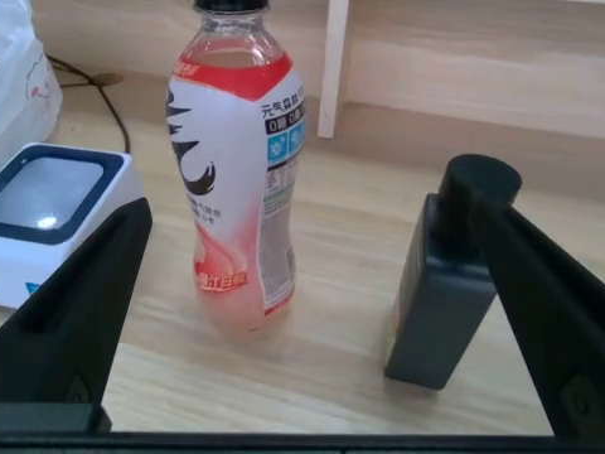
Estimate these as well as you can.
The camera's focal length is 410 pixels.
(1) What is the depth value of pixel (190, 273) in cm? Roughly is fine. Say it as you would aloud.
Solution: Thirty-three centimetres.
(2) Is there a pink bottle in view? (yes/no)
Solution: Yes.
(3) Which object has the greater depth, pixel (593, 373) or pixel (27, 72)?
Solution: Pixel (27, 72).
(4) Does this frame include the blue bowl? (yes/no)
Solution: No.
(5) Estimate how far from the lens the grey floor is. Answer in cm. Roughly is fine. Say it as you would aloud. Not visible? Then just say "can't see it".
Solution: can't see it
